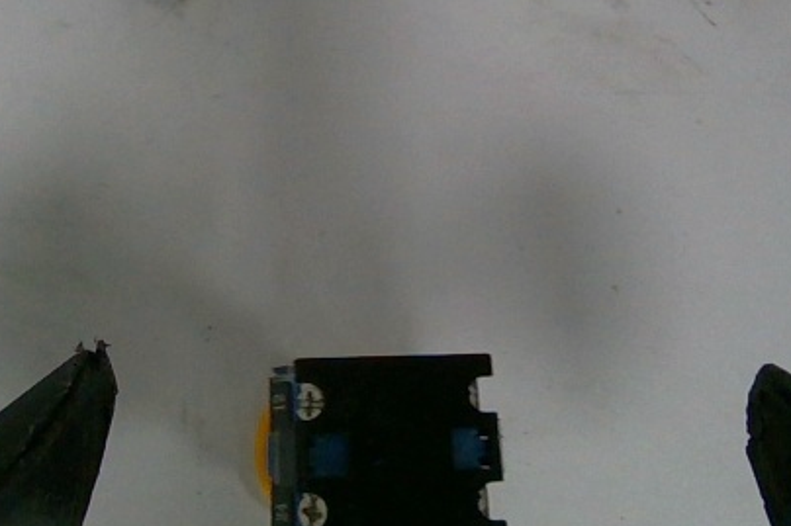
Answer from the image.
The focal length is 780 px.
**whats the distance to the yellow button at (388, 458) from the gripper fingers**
About 2.4 cm from the yellow button at (388, 458).

